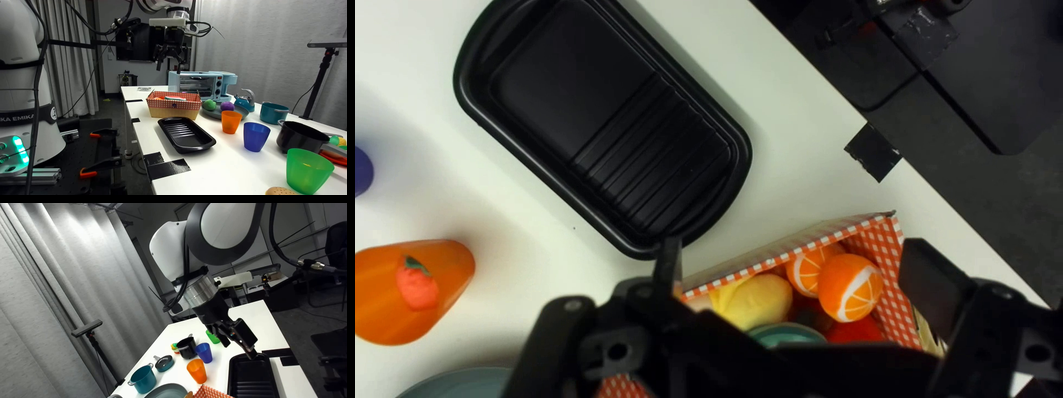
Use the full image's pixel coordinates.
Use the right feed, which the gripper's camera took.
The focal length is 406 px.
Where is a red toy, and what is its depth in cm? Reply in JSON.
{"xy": [419, 286], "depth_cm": 33.4}
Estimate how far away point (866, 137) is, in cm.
39.2
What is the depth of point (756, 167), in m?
0.390
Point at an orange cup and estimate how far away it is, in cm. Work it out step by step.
Position in the image: (380, 293)
Endpoints: (415, 240), (415, 341)
Size in the image = 341 - 240 = 101 px
True size: about 7.8 cm
Distance = focal length * true size / size in the image = 406 * 7.8 / 101 = 31.4 cm
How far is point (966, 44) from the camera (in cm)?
40.9
